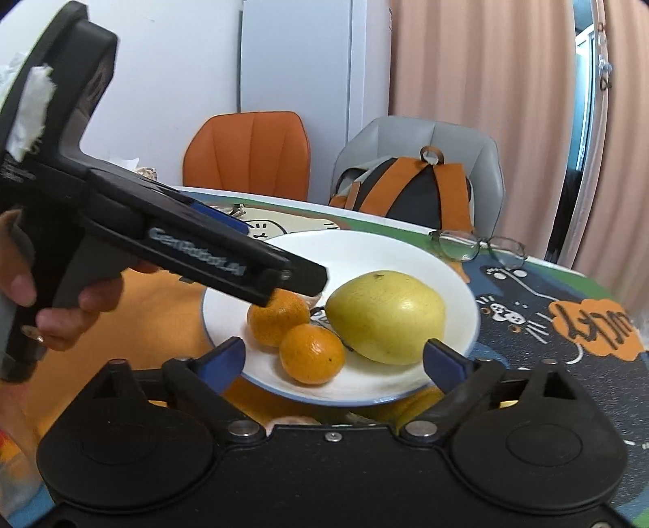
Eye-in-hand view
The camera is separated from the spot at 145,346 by 8 inches.
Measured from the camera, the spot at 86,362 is 7 inches away.
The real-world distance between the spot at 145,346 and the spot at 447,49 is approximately 60 inches.
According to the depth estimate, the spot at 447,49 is 42 inches from the camera.
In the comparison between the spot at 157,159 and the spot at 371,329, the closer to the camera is the spot at 371,329.
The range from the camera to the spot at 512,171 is 47 inches.
